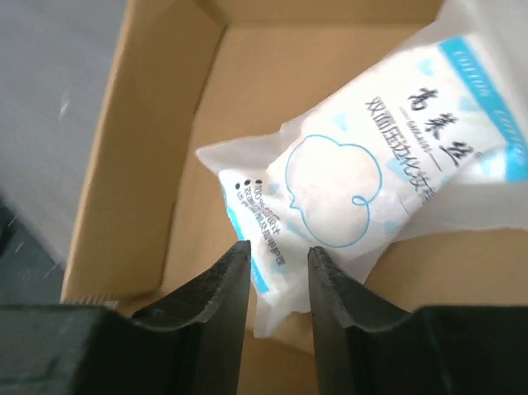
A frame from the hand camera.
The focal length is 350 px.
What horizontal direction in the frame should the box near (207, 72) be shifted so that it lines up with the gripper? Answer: right
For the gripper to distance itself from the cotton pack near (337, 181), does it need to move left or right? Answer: left
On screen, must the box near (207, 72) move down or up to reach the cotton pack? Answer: down
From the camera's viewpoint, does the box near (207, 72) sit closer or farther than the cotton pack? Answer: farther
